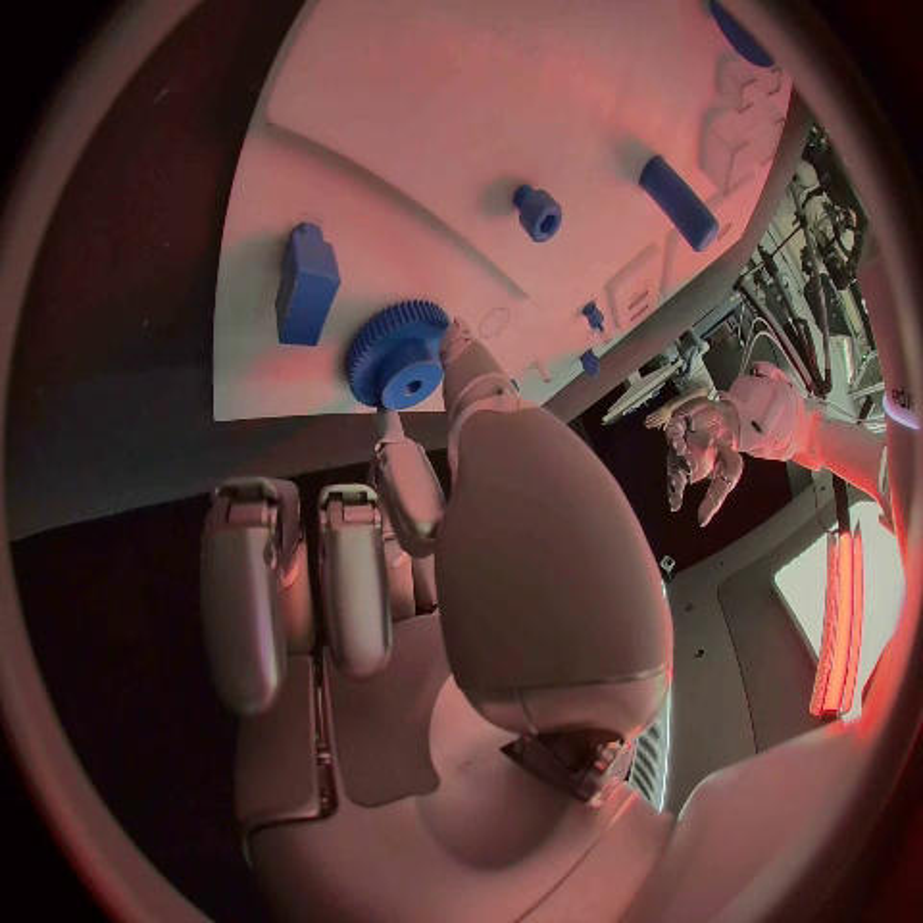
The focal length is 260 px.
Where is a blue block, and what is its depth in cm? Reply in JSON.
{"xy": [306, 283], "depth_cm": 5.4}
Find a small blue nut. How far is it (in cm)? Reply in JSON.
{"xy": [537, 210], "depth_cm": 6.5}
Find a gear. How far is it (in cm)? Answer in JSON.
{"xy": [399, 354], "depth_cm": 11.5}
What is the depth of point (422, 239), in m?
0.09
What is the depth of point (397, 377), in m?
0.12
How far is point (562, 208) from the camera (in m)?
0.08
